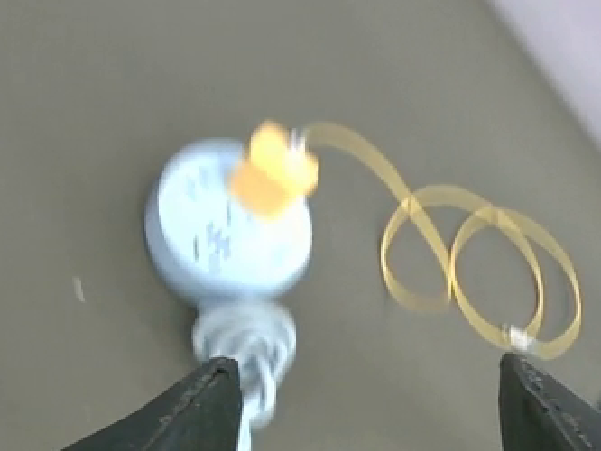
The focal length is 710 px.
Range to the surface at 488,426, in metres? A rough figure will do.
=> 0.50 m.
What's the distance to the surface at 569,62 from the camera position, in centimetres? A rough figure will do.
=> 75 cm.
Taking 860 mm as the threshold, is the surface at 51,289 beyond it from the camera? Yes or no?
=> No.
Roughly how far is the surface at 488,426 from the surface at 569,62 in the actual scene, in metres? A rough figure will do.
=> 0.43 m.
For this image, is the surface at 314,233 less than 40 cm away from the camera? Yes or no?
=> No.
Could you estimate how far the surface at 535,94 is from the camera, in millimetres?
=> 694 mm.
